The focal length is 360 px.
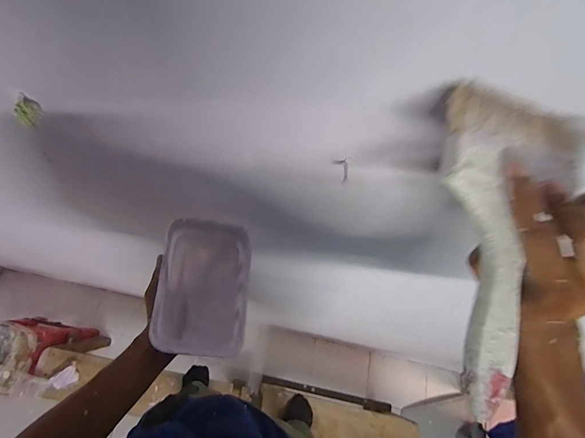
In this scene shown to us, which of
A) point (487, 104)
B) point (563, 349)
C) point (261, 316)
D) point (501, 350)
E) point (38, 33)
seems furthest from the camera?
point (261, 316)

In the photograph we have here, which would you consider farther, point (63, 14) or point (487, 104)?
point (63, 14)

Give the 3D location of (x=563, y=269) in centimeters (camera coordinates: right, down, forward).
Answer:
(15.2, 2.9, 21.7)

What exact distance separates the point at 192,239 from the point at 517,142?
15.55 inches

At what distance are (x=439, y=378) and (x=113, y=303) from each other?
1.733m

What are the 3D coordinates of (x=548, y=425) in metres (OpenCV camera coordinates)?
(0.188, 0.154, 0.284)

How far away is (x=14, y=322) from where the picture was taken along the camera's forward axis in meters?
1.293

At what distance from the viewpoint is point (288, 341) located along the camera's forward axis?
5.886 feet

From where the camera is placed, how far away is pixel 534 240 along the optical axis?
0.221 metres

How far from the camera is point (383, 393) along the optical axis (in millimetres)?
1810

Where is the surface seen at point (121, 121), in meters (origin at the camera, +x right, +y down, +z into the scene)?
(-0.320, -0.182, 0.639)

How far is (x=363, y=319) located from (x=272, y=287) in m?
0.489

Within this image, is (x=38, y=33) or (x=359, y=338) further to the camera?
(x=359, y=338)

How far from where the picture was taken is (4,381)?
118.4 centimetres

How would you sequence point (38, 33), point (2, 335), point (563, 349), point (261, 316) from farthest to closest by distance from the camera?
point (261, 316)
point (2, 335)
point (38, 33)
point (563, 349)

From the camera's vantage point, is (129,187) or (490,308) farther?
(129,187)

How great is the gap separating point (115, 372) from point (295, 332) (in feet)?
4.721

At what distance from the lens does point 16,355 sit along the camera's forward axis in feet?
4.011

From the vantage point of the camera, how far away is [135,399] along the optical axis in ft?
1.442

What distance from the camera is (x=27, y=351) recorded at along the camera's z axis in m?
1.243

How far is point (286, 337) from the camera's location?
1787 mm

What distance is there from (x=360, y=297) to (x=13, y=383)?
148.7 centimetres

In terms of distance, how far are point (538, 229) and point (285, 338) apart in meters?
1.686
